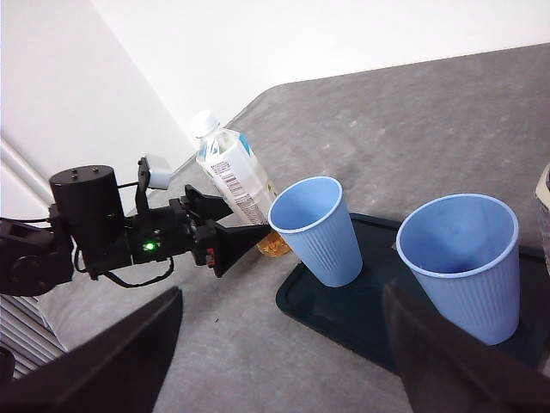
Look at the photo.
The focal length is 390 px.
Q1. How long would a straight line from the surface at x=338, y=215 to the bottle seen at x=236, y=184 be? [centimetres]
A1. That's roughly 12.4 centimetres.

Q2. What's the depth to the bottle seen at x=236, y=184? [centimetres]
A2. Somewhere near 42.6 centimetres.

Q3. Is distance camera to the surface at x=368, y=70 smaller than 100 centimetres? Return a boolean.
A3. true

